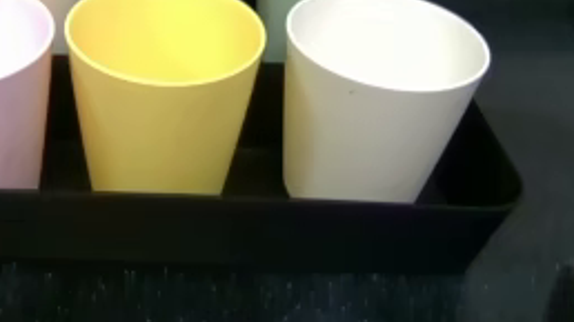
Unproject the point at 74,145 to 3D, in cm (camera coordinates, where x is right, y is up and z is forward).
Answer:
(-10.4, 0.7, 34.3)

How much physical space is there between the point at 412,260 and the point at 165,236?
0.103 metres

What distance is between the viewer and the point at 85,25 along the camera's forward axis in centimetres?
28.1

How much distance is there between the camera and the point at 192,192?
0.952ft

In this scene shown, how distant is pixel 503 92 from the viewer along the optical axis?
0.443m

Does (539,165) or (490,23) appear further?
(490,23)

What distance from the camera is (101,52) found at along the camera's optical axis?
0.294 metres

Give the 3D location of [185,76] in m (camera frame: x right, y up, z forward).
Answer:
(-0.046, 0.038, 0.322)

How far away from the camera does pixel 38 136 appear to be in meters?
0.273

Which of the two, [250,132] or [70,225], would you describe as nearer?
[70,225]

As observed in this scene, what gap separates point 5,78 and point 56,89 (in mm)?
104

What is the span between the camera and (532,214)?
14.37 inches

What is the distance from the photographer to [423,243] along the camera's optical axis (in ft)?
1.008

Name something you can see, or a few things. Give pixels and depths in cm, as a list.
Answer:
- back-edge tray (181,232): 28.4 cm

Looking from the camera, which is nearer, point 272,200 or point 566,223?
point 272,200

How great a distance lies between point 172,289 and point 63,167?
0.084 m

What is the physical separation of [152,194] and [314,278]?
3.22 inches

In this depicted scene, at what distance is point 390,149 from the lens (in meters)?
0.288
